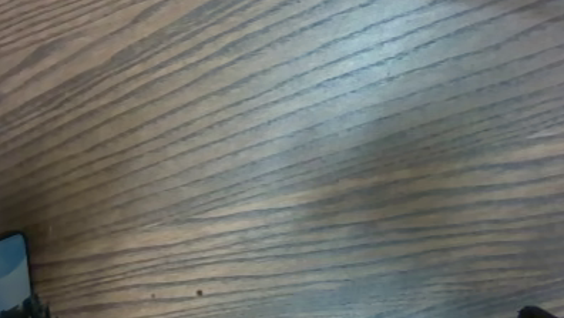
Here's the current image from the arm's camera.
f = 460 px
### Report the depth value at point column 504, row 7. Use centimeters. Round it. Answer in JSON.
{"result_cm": 22}

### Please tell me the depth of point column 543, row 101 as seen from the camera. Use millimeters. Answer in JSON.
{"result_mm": 216}

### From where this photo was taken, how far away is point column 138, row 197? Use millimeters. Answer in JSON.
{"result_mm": 269}

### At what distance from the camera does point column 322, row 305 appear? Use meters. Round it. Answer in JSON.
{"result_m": 0.25}

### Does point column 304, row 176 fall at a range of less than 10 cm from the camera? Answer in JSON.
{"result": false}

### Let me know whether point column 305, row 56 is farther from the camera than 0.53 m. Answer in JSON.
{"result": false}

